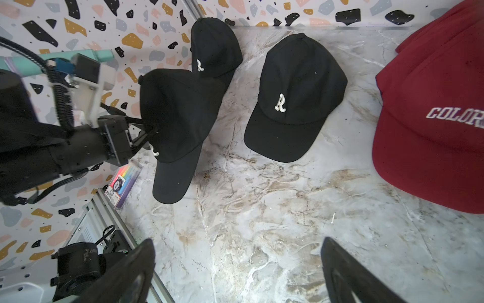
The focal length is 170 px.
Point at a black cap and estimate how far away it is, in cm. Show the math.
Position in the image: (303, 78)
Edges: (259, 88), (332, 110)
Apparent size = sqrt((332 - 259)**2 + (110 - 88)**2) = 76 px
Real size ~ 16.9 cm
Depth = focal length * real size / apparent size = 170 * 16.9 / 76 = 37.8 cm
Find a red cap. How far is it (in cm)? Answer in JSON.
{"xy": [429, 136], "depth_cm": 24.5}
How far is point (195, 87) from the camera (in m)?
0.30
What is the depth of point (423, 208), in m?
0.25
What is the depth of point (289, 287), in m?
0.29
